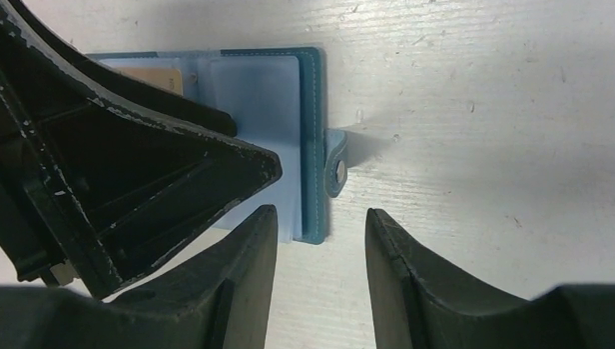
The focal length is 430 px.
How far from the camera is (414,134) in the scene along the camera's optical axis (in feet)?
0.682

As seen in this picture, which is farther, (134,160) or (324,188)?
(324,188)

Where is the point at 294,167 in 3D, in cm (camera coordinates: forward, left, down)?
(23.5, 0.7, -0.4)

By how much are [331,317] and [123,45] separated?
0.669ft

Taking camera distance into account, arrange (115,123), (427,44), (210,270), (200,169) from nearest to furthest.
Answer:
(210,270)
(115,123)
(200,169)
(427,44)

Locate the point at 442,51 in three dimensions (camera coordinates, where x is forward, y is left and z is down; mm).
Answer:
(193, -62, -56)

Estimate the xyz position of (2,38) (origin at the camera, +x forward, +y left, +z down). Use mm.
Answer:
(120, 83, -37)

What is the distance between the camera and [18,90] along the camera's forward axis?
0.417 feet

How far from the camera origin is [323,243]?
24.4cm

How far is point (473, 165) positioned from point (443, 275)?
12.9 cm

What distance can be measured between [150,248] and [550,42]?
0.181 m

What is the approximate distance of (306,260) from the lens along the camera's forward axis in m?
0.252

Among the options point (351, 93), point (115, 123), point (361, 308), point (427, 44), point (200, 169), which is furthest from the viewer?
point (361, 308)

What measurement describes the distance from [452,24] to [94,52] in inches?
8.47

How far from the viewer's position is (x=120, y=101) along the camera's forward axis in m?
0.145

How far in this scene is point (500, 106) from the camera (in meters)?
0.189

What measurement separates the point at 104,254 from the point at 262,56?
0.415ft

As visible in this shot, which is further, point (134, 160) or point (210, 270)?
point (134, 160)

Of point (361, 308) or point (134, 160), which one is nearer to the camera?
point (134, 160)

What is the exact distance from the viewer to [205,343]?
6.2 cm

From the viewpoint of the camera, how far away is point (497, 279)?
0.691 ft

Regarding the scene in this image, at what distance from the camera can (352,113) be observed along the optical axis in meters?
0.218

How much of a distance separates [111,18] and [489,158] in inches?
9.00
